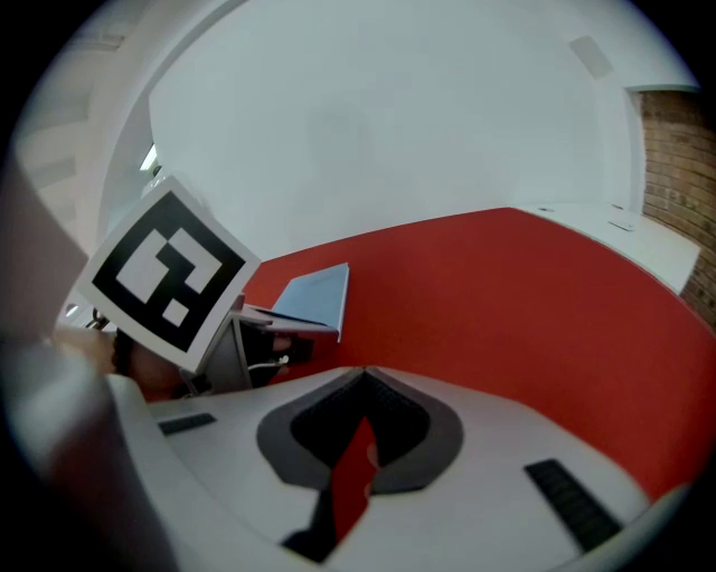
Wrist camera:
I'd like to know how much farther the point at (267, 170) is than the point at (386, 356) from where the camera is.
Approx. 358 mm.
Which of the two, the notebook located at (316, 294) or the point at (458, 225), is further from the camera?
The point at (458, 225).
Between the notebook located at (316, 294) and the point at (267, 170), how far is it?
Approx. 572 mm.
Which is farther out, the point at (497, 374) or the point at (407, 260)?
The point at (407, 260).
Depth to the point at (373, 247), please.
Approx. 469 mm.
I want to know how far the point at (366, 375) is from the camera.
Approx. 96 mm.
